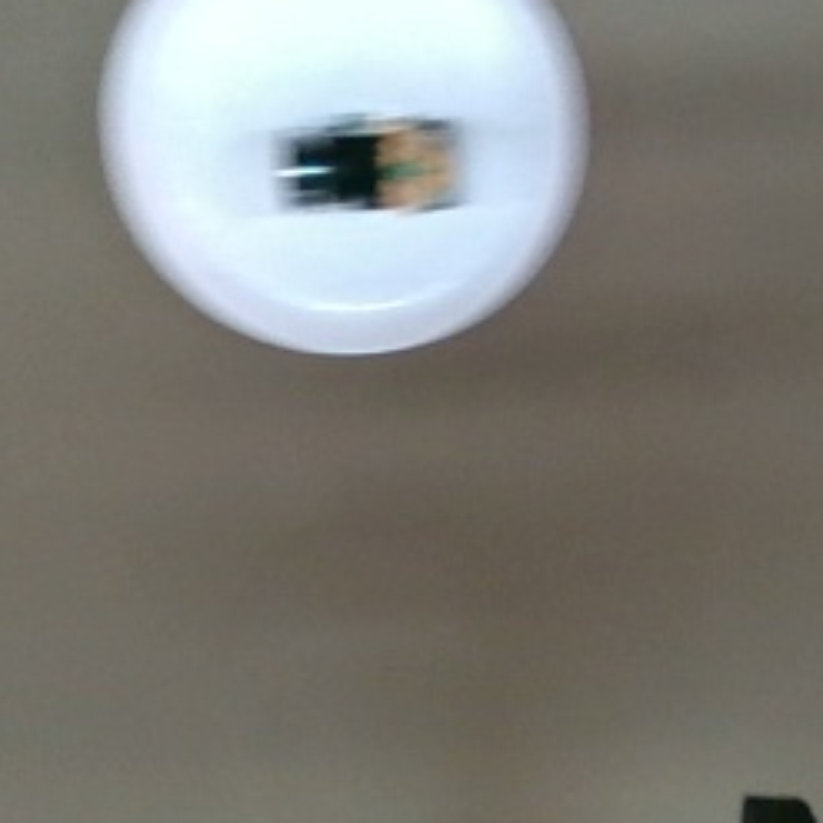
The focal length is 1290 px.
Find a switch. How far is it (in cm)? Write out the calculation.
Location: (374, 168)
Edge pixels: (284, 164), (454, 164)
Apparent size = 454 - 284 = 170 px
Actual size ≈ 6.7 cm
Distance = focal length × actual size / apparent size = 1290 × 6.7 / 170 = 50.8 cm
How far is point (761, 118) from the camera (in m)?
0.52
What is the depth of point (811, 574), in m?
0.59
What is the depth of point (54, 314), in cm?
56.2
